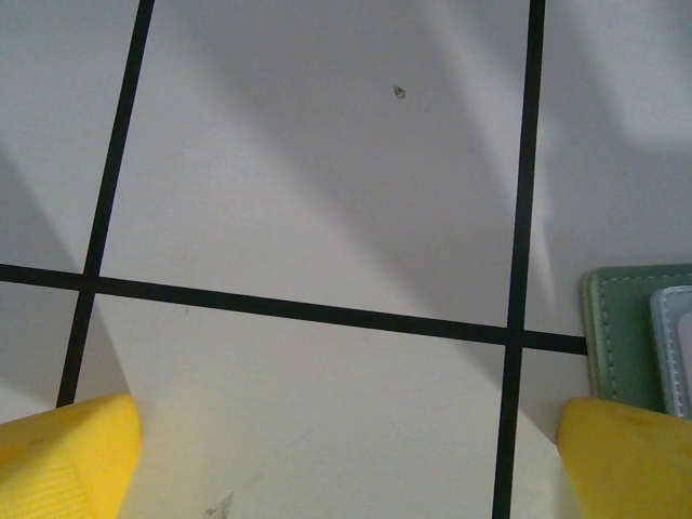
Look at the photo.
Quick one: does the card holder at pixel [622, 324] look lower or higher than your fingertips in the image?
higher
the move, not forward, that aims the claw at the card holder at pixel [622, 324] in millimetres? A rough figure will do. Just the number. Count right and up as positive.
(62, 17)
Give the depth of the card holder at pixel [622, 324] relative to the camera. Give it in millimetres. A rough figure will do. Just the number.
96
